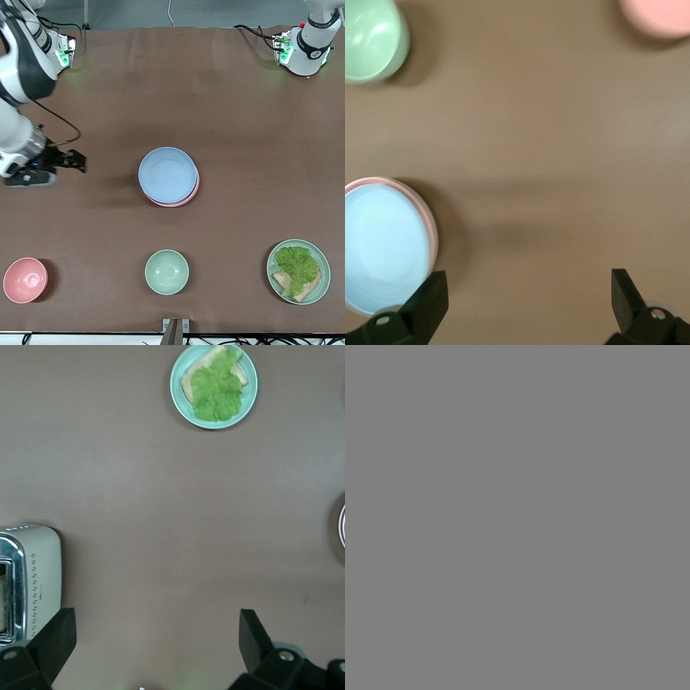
Operator: How should I move, left or right, to get my gripper in line with the blue plate at (378,244)?
Options: right | left
Robot: left
Operator: How far forward must the end effector still travel before its fingertips come level with the blue plate at (378,244)?
Options: 40cm | 26cm
Robot: 26cm
